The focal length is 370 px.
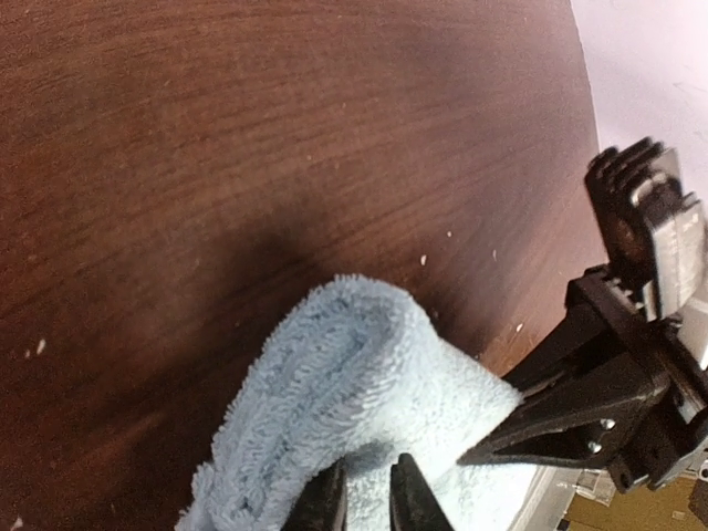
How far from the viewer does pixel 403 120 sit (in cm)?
13.1

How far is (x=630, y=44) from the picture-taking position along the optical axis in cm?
35.7

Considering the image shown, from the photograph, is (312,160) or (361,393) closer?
(361,393)

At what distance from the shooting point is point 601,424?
4.78 inches

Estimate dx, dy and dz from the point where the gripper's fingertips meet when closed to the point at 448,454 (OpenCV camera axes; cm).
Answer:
(2.9, 0.9, 2.5)

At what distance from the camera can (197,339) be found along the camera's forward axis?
8.5 centimetres

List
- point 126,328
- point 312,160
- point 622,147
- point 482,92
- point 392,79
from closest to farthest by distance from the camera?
point 126,328
point 312,160
point 392,79
point 482,92
point 622,147

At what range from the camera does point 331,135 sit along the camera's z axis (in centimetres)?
10.8

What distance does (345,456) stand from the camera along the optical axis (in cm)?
7.9

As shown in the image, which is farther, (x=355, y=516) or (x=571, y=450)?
(x=571, y=450)

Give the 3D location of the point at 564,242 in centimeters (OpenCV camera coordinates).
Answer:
(18.2, -3.1, 30.3)

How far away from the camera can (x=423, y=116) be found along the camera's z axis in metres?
0.140

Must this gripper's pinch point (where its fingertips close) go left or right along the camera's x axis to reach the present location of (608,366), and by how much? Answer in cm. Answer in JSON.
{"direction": "right", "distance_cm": 9.2}

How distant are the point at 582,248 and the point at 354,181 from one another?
0.344 meters

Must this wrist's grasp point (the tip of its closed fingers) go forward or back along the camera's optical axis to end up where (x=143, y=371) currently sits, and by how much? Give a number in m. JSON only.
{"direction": "back", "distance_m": 0.018}

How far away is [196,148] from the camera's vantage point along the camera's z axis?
0.080 metres

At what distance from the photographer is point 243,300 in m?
0.094

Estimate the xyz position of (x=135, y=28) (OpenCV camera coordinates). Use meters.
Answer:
(-0.053, -0.058, 0.063)

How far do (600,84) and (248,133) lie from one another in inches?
20.82

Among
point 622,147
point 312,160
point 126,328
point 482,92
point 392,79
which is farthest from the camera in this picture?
point 622,147

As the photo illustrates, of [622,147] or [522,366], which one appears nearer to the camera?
[522,366]

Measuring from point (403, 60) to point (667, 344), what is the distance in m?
0.156

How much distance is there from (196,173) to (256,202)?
0.060ft

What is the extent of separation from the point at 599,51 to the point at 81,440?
24.10 inches

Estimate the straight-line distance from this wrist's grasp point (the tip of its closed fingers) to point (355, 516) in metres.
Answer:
0.016

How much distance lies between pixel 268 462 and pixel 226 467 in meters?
0.012

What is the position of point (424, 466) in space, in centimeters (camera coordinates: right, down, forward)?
(1.9, 5.9, 10.6)
